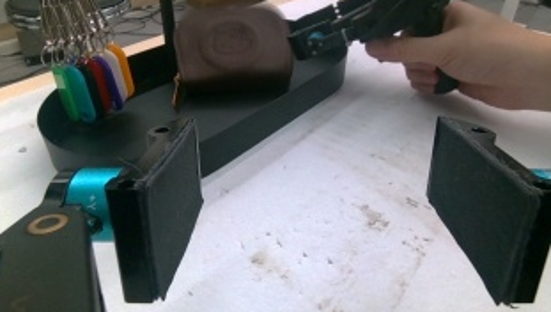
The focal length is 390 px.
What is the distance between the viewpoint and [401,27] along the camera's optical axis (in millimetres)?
291

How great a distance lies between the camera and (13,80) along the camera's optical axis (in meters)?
1.73

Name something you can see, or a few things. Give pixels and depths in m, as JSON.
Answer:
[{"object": "pouch", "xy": [232, 48], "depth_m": 0.326}]

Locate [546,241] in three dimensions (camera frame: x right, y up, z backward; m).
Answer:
(0.050, -0.016, -0.071)

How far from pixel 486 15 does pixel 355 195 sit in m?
0.18

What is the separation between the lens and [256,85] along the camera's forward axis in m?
0.35

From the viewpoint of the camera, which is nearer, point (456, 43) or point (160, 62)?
point (456, 43)

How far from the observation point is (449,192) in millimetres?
99

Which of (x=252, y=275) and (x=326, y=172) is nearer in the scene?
(x=252, y=275)

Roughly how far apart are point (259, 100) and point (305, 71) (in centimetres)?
7.4

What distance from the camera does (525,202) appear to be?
0.07 meters

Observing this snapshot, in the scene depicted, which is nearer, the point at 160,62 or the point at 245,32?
the point at 245,32

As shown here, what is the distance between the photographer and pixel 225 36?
0.32 meters

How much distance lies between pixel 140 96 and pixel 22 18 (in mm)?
843

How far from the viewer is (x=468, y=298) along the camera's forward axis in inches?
7.70

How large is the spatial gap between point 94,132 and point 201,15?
0.424ft

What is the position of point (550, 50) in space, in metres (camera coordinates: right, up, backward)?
(0.195, 0.075, -0.265)

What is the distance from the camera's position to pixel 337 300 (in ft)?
0.64
